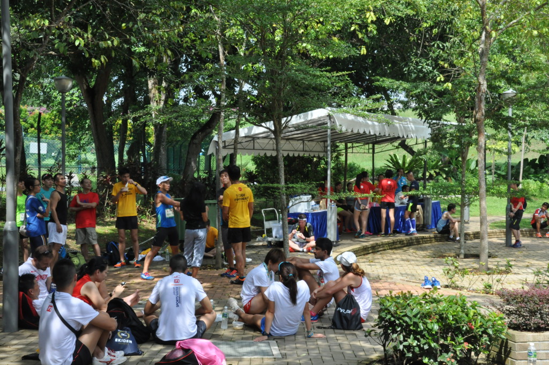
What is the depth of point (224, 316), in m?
8.777
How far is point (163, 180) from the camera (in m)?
13.053
